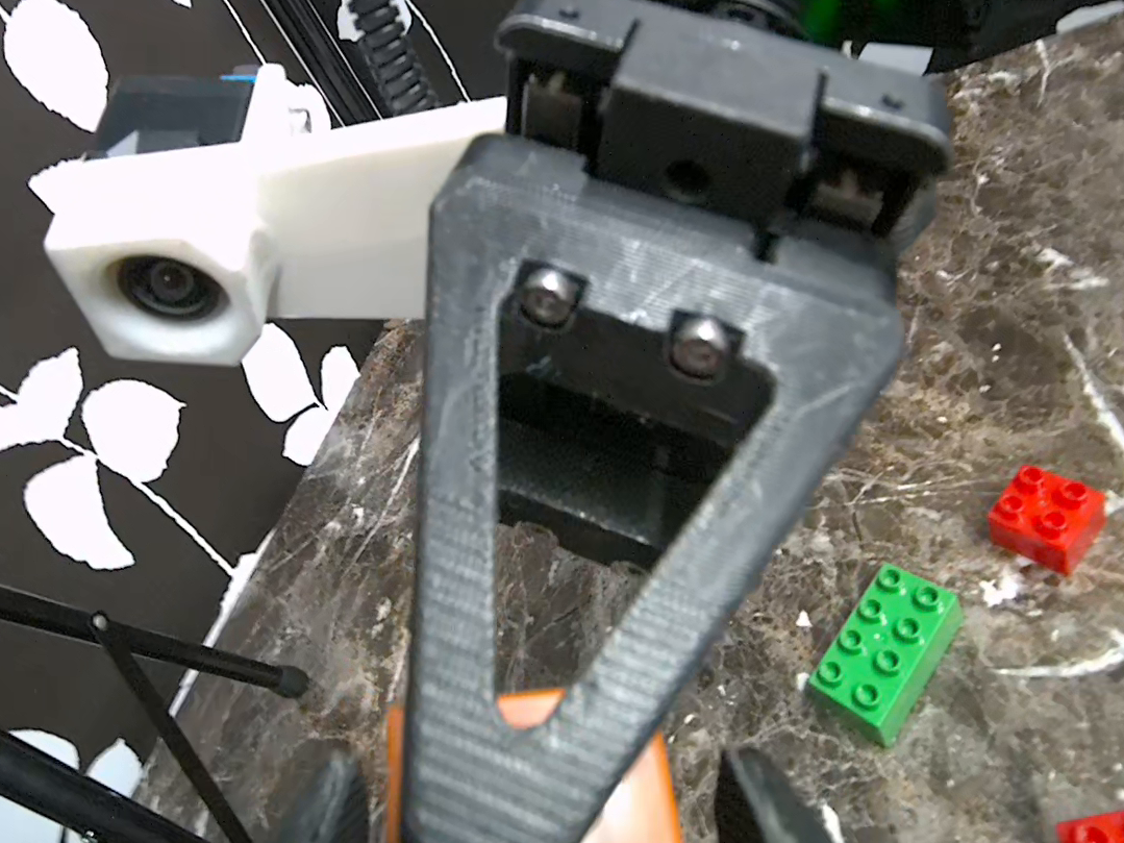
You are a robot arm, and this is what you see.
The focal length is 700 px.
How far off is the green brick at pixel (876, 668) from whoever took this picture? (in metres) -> 0.290 metres
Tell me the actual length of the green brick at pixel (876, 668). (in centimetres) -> 6.3 centimetres
